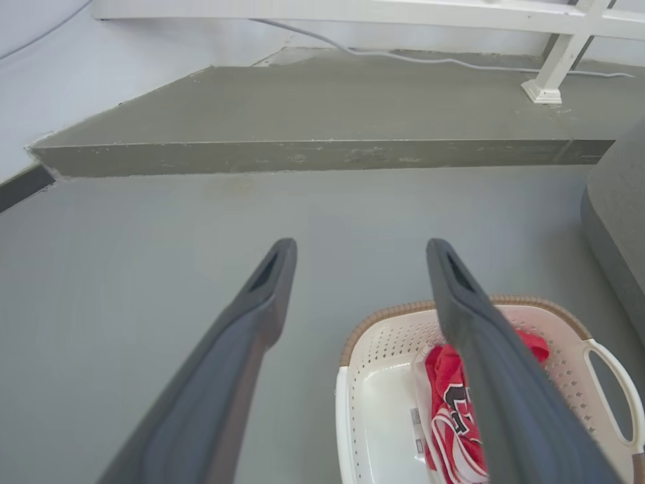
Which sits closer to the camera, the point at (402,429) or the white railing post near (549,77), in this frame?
The point at (402,429)
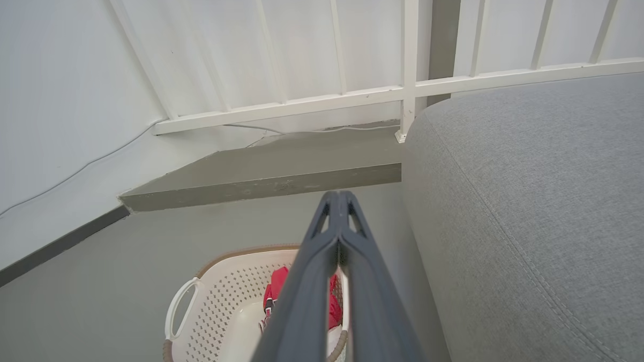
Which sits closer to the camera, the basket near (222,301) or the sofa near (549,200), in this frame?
The sofa
